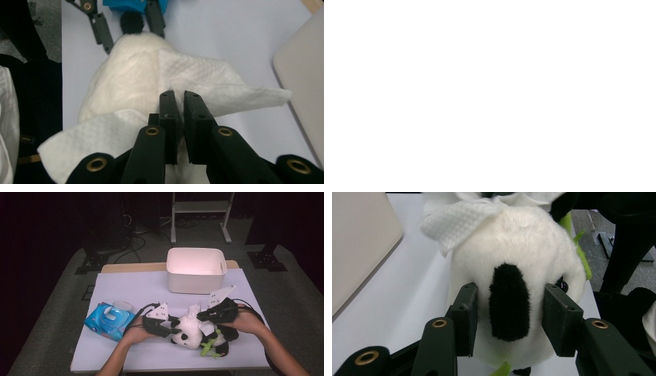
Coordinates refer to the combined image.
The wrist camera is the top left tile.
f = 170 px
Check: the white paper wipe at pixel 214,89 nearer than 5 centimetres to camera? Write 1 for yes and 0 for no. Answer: 0
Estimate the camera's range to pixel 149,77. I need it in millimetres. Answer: 151 millimetres
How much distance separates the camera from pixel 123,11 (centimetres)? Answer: 32.2 centimetres
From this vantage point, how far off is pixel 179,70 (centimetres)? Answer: 14.0 centimetres
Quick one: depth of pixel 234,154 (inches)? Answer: 2.2 inches
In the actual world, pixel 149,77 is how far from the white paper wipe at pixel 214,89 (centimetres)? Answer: 6.0 centimetres
